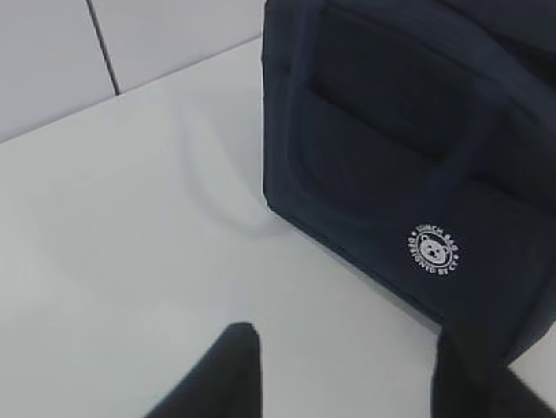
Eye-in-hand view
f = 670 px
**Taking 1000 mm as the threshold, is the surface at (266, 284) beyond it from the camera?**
No

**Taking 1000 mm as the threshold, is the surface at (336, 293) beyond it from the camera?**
No

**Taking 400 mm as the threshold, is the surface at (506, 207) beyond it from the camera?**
No

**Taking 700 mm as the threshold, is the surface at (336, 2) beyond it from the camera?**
No

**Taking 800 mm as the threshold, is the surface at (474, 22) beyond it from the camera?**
No

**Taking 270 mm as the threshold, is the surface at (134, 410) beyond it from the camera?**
Yes

